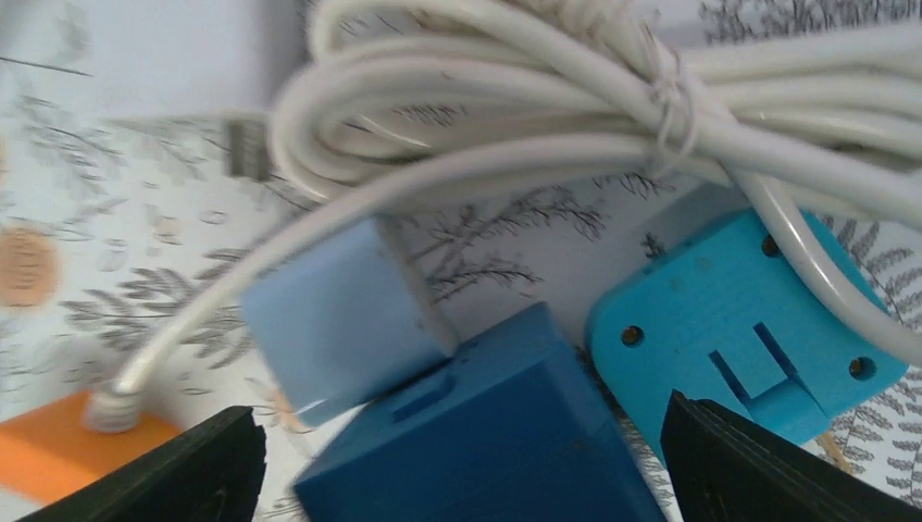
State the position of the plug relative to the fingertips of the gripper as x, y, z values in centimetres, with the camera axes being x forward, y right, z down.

(-1.4, 0.1, -0.2)

